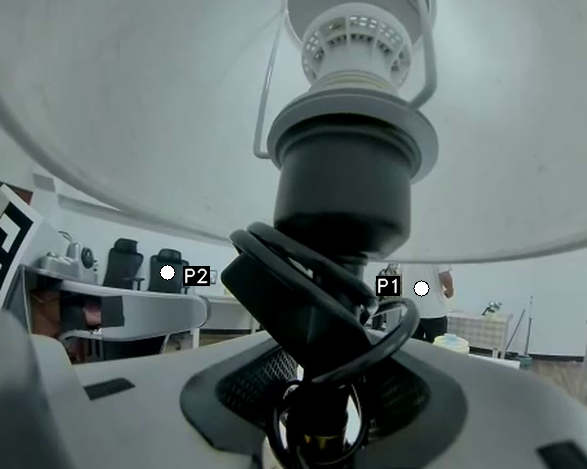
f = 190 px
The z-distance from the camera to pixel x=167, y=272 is 2.22 m.
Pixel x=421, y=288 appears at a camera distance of 1.35 m.
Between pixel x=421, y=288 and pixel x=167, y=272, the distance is 2.71 m.
